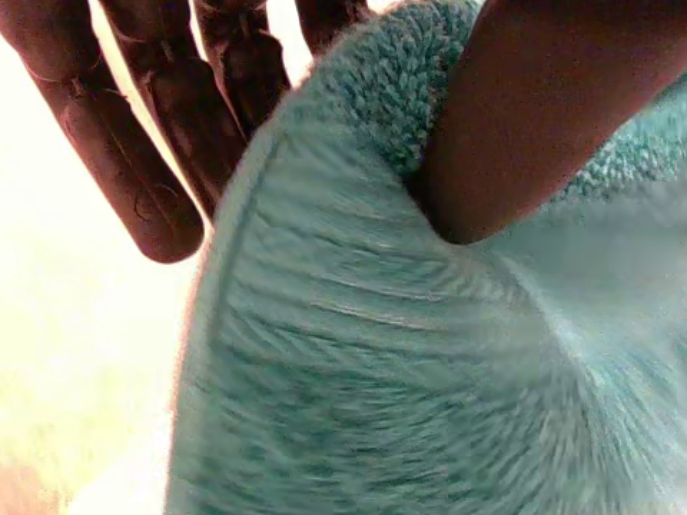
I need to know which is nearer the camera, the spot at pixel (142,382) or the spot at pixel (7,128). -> the spot at pixel (7,128)
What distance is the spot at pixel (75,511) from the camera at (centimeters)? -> approximately 66.3 cm
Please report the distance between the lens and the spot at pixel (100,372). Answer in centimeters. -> approximately 68.0 cm
